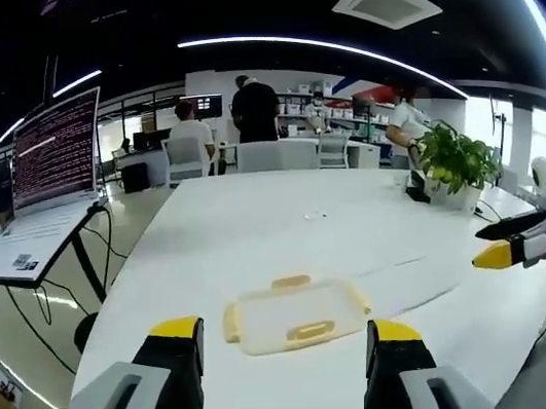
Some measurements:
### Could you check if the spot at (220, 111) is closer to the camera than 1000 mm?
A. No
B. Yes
A.

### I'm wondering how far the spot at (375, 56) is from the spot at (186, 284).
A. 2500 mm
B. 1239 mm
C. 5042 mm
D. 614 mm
C.

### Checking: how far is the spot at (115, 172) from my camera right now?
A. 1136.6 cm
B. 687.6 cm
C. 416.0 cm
C.

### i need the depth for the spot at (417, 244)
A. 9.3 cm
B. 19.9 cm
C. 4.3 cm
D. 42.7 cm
D.

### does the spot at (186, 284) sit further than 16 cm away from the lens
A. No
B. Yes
B.

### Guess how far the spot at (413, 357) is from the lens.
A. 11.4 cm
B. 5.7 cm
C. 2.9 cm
B.

